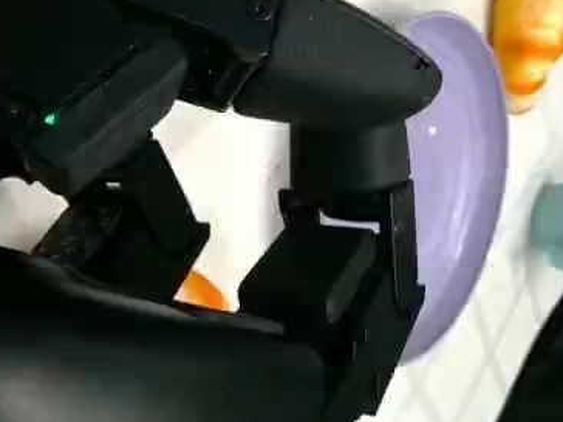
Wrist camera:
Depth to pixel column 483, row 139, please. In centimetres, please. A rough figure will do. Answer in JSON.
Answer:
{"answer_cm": 39}
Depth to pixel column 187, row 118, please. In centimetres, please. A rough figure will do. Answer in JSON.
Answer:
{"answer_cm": 24}
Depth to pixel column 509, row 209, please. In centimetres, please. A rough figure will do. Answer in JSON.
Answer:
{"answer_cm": 49}
